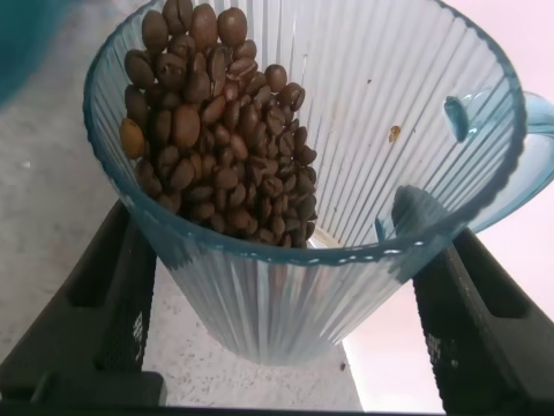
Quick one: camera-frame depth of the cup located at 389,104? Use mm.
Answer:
125 millimetres
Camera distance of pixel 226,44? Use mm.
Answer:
114 millimetres
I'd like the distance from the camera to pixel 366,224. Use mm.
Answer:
145 millimetres
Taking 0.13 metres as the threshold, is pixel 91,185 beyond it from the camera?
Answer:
yes
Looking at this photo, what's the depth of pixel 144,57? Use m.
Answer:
0.097 metres
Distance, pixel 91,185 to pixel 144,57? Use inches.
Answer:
5.9 inches
